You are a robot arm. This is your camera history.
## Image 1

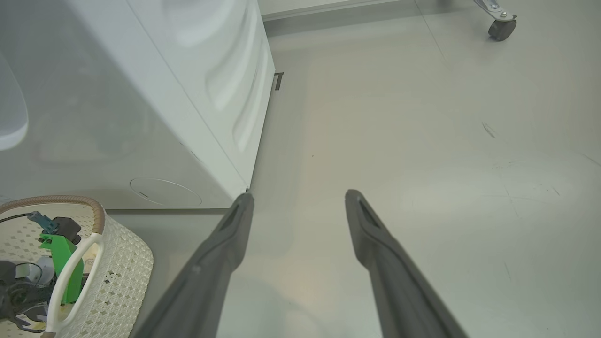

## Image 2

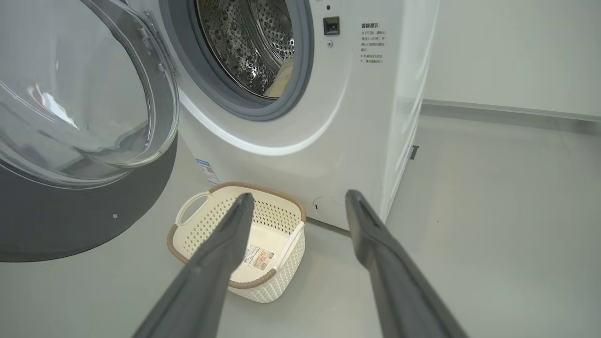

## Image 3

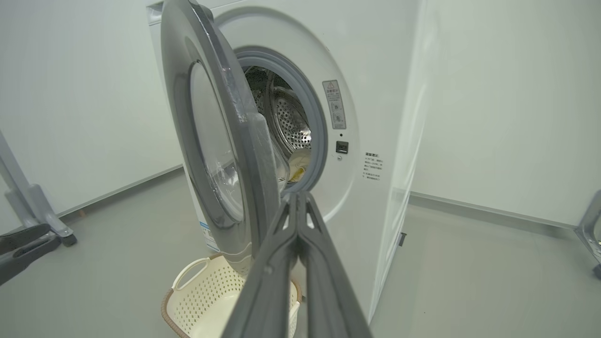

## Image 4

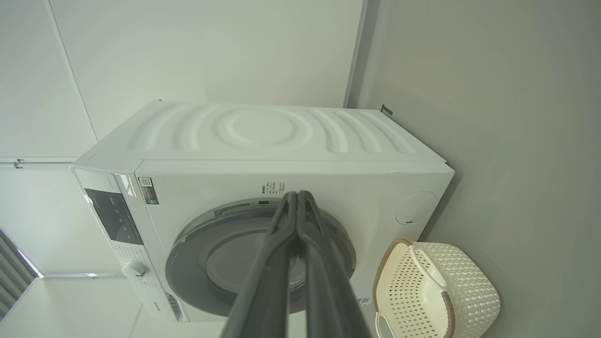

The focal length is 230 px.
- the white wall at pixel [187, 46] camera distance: 77.9 centimetres
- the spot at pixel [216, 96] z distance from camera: 87.8 centimetres
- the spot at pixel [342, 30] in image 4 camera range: 85.9 centimetres
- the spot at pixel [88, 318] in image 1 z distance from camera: 26.5 centimetres
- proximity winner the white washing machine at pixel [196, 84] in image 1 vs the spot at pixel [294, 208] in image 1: the white washing machine at pixel [196, 84] in image 1
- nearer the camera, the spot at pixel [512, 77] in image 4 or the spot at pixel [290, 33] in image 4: the spot at pixel [512, 77] in image 4
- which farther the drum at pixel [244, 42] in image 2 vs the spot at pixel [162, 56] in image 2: the drum at pixel [244, 42] in image 2
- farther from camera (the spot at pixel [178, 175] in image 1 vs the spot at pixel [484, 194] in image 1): the spot at pixel [484, 194] in image 1
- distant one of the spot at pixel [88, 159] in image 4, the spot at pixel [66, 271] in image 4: the spot at pixel [66, 271] in image 4
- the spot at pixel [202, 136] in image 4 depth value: 46.0 centimetres
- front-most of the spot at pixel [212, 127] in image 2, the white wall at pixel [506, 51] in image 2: the spot at pixel [212, 127] in image 2
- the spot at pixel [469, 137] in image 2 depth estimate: 81.7 centimetres
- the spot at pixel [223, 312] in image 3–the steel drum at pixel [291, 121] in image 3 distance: 60.5 centimetres
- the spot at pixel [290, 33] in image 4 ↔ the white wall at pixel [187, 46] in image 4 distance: 36.0 centimetres
